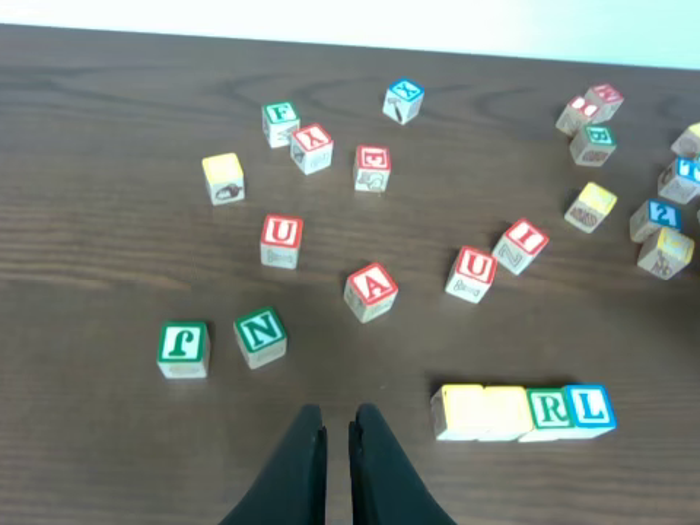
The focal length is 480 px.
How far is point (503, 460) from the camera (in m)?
0.330
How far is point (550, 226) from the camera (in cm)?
45.3
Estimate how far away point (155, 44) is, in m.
0.545
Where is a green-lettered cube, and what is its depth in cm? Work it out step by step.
Position in the image: (553, 417)
Edges: (546, 388), (546, 439)
Apparent span = 439 − 388 = 51 px
Actual span ≈ 3.4 cm
Distance = focal length × actual span / apparent span = 480 × 3.4 / 51 = 32.0 cm
